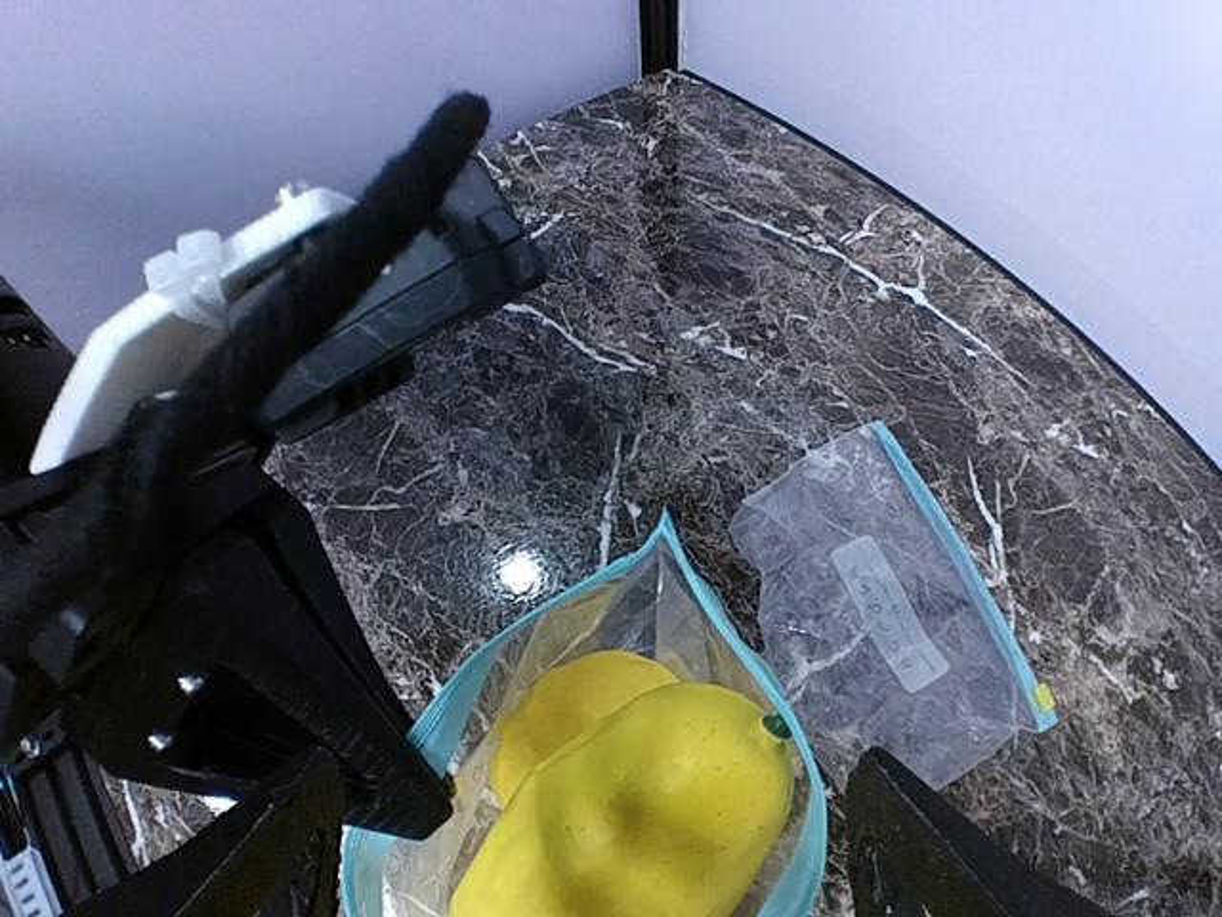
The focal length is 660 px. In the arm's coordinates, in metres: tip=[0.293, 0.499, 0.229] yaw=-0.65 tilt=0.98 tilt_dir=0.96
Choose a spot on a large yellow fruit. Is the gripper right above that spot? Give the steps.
Large yellow fruit: pixel (640, 803)
Where the gripper would land: (605, 796)
Offset right in the image ≈ 0.008 m
Offset up in the image ≈ -0.002 m
Image right, in the arm's axes = (cos(yaw), sin(yaw)) = (cos(-0.65), sin(-0.65)) = (0.796, -0.605)
Image up, in the arm's axes = (-sin(yaw), cos(yaw)) = (0.605, 0.796)
Move = offset right * image right + offset up * image up = 0.008 * (0.796, -0.605) + (-0.002) * (0.605, 0.796) = (0.005, -0.006) m
Target = tip + move = (0.293, 0.499) + (0.005, -0.006) = (0.298, 0.493) m
Length of the move = sqrt(0.005^2 + (-0.006)^2) = 0.008 m
Lined up (within 0.02 m)? 0.008 < 0.02, so yes
